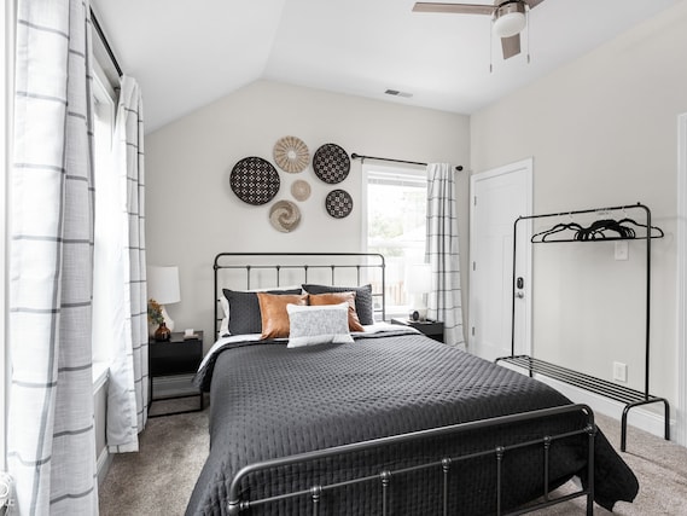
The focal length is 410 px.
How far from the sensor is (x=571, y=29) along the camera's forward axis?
2973 millimetres

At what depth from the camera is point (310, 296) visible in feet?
10.5

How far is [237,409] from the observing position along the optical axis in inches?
66.8

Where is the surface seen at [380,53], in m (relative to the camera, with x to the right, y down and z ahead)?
(0.31, -1.66, 3.34)

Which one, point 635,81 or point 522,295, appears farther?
point 522,295

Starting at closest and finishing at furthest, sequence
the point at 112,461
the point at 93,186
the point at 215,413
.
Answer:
the point at 93,186, the point at 215,413, the point at 112,461

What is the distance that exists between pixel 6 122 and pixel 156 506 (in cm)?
183

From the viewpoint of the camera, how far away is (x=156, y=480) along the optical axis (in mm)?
2270

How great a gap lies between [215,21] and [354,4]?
89 centimetres

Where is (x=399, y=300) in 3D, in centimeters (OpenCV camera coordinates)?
(60, 46, 445)

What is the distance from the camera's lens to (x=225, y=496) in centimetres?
136

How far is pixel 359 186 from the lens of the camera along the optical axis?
4.22 metres

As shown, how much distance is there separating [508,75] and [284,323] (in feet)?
9.78

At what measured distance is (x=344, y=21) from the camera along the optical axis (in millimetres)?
2889

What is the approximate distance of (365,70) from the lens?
365cm

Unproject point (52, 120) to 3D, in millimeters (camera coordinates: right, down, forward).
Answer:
(-833, -394, 1181)

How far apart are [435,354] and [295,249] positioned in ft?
6.18

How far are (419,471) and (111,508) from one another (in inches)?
60.8

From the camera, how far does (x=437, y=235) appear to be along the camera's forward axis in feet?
14.2

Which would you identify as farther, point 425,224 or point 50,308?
point 425,224

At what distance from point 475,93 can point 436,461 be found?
3.64 metres

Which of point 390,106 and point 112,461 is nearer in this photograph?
point 112,461

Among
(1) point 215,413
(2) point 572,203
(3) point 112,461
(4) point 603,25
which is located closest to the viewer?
(1) point 215,413
